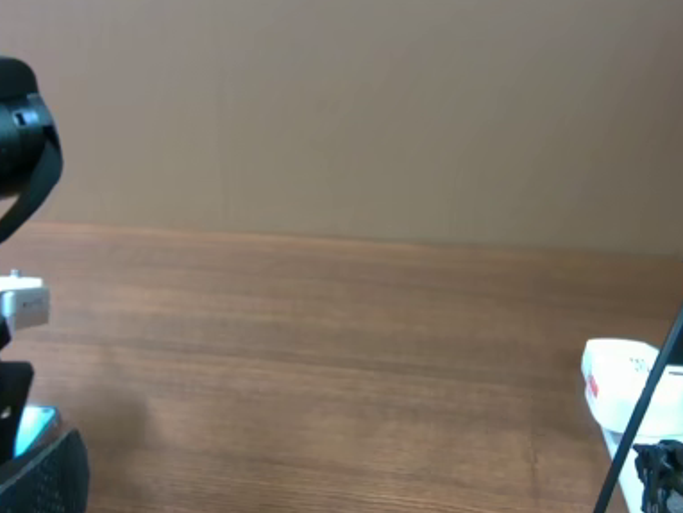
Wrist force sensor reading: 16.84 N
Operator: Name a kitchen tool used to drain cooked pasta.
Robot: A colander
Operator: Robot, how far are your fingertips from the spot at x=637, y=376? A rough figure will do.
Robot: Distance is 0.29 m.
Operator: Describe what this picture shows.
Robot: A mostly empty brown surface stands before a plain beige backdrop, with black and white equipment partly visible at the left and right edges.
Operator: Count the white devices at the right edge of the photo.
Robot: One
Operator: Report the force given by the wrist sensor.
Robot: 16.84 N
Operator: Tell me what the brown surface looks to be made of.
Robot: Wood, or a wood-look laminate
